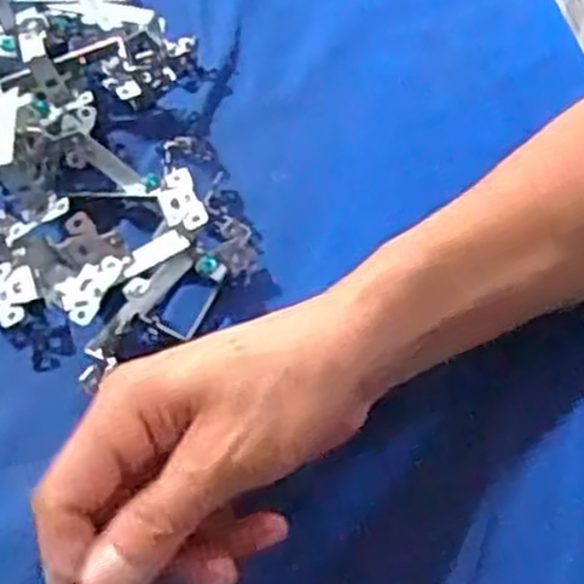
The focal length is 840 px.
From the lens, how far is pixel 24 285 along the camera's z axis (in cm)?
41.6

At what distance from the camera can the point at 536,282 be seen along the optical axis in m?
0.368

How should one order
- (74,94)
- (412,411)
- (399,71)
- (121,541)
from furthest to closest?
(399,71), (74,94), (412,411), (121,541)

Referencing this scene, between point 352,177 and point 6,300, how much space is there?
0.193m

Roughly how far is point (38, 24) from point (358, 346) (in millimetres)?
308

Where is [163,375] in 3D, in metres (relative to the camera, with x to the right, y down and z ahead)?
(-0.045, 0.029, 0.314)

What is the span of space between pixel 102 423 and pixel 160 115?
0.241 metres

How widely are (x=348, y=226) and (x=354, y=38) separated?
16.2 cm

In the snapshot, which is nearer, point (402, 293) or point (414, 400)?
point (402, 293)

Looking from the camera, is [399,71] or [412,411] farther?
[399,71]

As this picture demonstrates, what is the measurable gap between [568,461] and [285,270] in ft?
0.561

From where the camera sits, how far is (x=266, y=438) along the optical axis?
307mm

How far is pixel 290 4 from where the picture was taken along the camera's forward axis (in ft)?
1.853

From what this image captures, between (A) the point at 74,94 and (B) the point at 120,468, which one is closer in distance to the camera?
(B) the point at 120,468

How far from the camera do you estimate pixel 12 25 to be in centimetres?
50.2

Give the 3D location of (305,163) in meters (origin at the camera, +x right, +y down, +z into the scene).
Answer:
(0.008, -0.075, 0.488)

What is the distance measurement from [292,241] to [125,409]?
17.3cm

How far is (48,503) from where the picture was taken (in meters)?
0.304

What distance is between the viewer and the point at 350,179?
1.592 feet

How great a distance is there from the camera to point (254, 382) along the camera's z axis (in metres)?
0.310

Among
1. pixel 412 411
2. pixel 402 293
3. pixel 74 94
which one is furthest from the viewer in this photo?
pixel 74 94

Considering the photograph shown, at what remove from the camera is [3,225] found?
1.455 ft

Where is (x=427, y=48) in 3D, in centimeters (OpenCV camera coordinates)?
(9.0, -16.2, 54.4)
